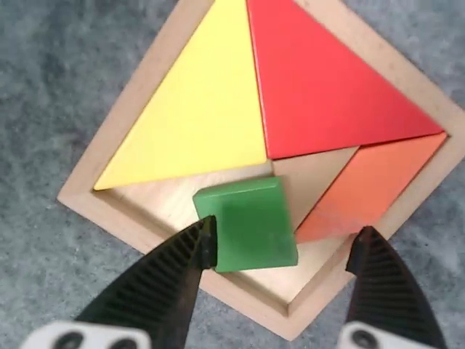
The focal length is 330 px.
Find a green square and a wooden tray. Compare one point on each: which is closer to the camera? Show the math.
Green square: pixel (256, 233), depth ≈ 12.7 cm
Wooden tray: pixel (283, 298), depth ≈ 15.1 cm
Comparison: 12.7 < 15.1
Closer to the camera: green square
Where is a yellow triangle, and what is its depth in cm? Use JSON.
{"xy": [199, 125], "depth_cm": 12.1}
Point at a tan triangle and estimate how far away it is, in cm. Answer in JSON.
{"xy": [307, 174], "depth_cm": 12.9}
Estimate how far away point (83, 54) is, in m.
0.120
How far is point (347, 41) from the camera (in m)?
0.116
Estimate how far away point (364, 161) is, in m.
0.128
